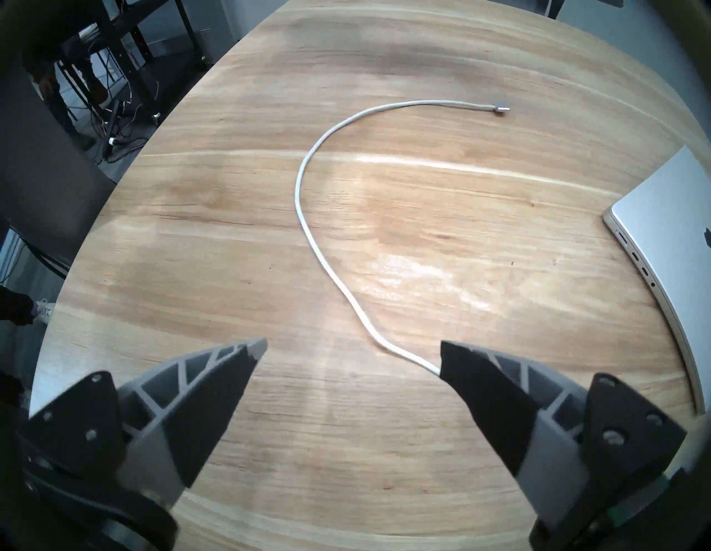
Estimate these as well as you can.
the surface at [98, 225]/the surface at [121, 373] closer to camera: The surface at [121, 373].
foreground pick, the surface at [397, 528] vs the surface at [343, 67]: The surface at [397, 528].
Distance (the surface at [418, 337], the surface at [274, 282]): 4.1 inches.
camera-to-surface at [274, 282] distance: 7.4 inches.
